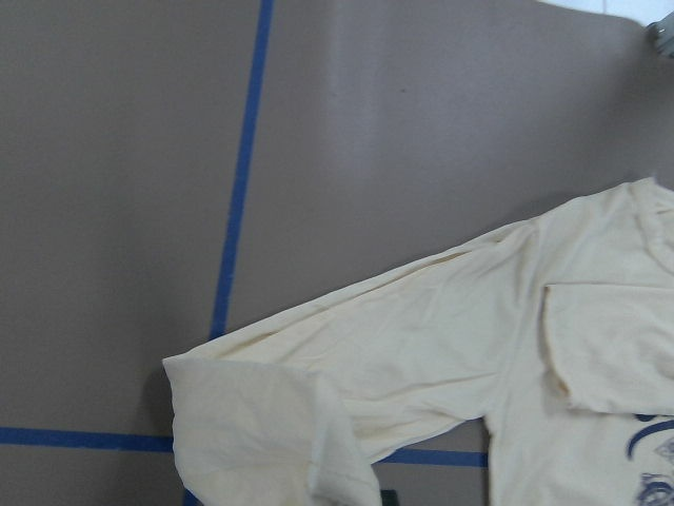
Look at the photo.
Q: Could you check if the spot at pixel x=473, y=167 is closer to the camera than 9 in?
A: no
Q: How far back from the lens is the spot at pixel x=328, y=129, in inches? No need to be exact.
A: 14 in
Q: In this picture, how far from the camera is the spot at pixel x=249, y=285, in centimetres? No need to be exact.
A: 33 cm
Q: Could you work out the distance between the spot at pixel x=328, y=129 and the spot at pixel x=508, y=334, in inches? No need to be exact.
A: 8 in
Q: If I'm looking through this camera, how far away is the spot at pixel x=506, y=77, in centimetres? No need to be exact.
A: 41 cm
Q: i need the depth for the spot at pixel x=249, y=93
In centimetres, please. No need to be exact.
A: 36 cm
